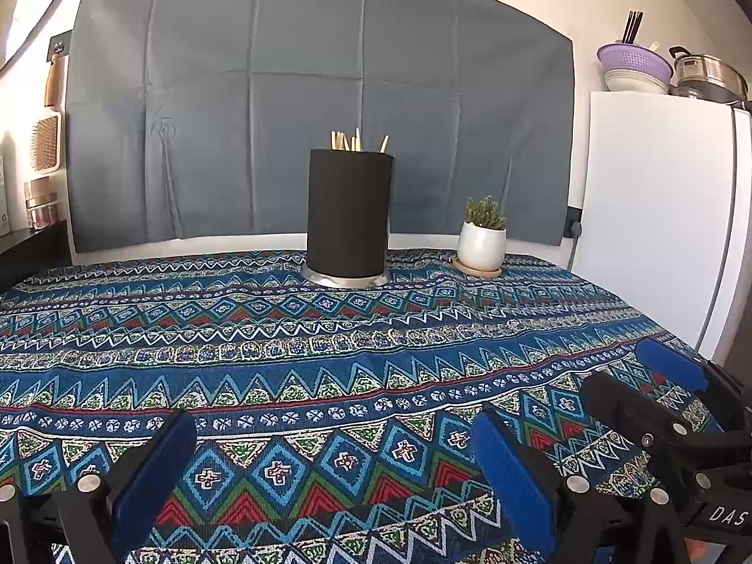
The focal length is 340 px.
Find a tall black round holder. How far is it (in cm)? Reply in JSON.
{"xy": [349, 185], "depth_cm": 36.7}
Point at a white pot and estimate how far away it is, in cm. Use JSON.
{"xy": [482, 248], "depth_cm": 47.7}
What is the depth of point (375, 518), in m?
0.143
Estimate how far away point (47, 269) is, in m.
0.449
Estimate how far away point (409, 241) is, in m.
0.689
